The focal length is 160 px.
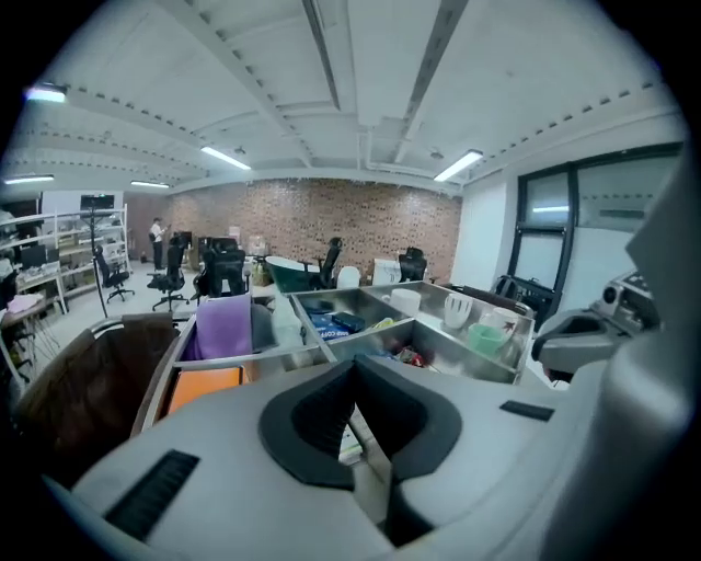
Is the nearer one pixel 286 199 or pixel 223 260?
pixel 223 260

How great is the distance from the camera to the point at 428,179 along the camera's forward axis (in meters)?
3.25

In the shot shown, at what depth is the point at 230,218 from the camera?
11.630 ft

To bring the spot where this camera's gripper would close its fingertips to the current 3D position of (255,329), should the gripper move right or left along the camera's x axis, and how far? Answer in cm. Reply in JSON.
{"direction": "left", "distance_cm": 18.7}

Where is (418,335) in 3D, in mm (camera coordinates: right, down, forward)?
(136, 124, 330)

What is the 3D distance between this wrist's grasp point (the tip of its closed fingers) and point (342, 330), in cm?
31.1

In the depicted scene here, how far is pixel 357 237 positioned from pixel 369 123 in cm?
233.3

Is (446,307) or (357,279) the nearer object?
(446,307)

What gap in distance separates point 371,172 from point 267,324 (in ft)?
12.72

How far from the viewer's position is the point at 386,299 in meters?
0.46

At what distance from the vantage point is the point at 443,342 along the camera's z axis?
0.28 meters

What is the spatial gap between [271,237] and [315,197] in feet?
4.64

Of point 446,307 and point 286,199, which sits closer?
point 446,307

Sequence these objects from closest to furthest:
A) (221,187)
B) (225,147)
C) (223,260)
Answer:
(223,260), (225,147), (221,187)

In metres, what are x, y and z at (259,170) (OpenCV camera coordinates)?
(-2.288, -2.565, 3.229)

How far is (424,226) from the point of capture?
3575 millimetres

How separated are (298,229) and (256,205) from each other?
1.25 meters

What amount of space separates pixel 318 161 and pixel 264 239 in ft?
7.19

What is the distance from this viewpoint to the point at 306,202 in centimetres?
350.2

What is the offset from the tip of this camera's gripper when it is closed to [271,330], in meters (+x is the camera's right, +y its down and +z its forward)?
(-0.160, 0.042, 0.164)

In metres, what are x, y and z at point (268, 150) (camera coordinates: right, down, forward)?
(-1.725, -2.551, 2.624)

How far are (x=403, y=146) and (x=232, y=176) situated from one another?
399.8 centimetres

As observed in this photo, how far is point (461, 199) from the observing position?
339.7 centimetres

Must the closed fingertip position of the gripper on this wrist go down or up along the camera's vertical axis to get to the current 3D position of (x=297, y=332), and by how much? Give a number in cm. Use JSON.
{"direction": "down", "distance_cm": 4.8}

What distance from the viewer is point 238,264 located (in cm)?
183.4

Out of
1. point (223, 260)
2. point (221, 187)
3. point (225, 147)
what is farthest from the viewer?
point (221, 187)

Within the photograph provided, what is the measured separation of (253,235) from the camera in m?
3.64
